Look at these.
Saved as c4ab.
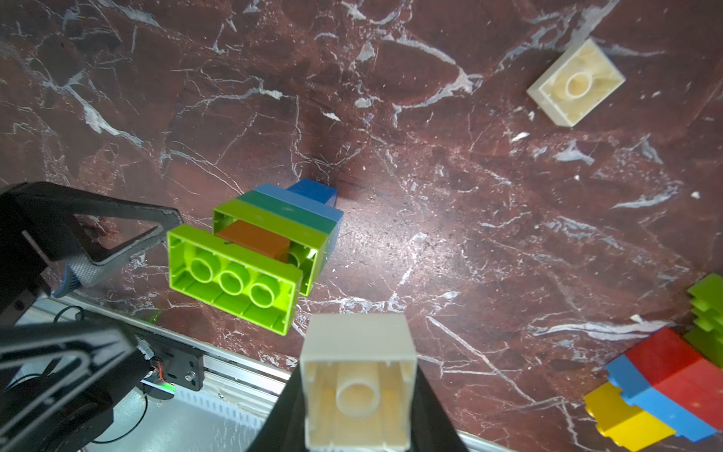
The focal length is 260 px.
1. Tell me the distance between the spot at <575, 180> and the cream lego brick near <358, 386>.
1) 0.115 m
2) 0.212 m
2
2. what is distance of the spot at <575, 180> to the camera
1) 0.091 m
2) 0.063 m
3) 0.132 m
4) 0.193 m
4
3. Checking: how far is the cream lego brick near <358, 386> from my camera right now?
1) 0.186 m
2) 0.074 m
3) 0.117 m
2
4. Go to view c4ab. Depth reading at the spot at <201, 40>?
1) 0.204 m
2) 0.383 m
1
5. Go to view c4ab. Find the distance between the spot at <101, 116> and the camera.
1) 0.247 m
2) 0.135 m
1
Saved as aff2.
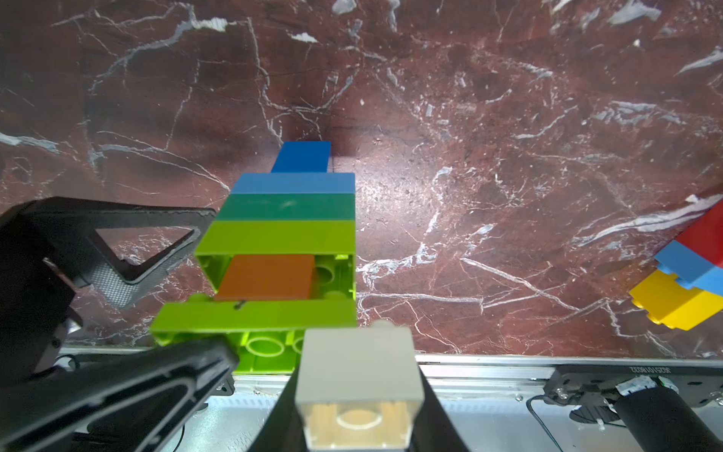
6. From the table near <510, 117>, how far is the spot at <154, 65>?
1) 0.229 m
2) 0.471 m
1
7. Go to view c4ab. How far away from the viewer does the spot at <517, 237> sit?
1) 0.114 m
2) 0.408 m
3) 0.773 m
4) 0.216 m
4
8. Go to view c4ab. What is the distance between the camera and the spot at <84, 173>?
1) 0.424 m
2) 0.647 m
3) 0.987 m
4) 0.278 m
4
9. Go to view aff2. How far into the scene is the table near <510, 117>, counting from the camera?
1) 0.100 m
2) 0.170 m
2
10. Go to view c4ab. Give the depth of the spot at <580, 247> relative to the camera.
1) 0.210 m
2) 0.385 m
1
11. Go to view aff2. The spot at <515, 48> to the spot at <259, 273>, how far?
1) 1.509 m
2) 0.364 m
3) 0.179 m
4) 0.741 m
3
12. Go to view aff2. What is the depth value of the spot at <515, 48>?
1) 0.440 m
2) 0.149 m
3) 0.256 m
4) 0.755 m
2
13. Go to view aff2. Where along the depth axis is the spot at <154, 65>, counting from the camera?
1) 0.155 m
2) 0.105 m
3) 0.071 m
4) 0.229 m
1
